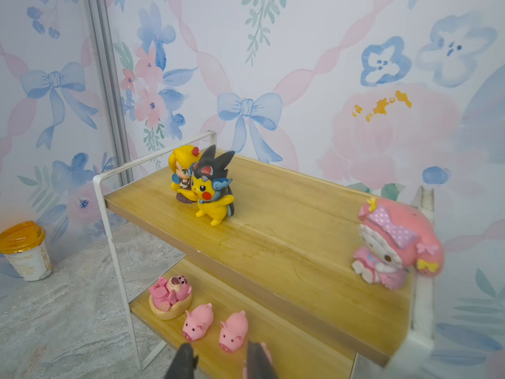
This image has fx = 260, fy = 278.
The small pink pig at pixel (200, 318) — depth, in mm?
Around 334 mm.

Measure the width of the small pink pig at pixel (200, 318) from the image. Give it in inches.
Somewhere near 1.5 in.

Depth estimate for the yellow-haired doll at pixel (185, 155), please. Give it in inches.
Maybe 9.8 in.

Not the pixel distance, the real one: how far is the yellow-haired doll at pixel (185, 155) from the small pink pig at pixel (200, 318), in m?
About 0.200 m apart.

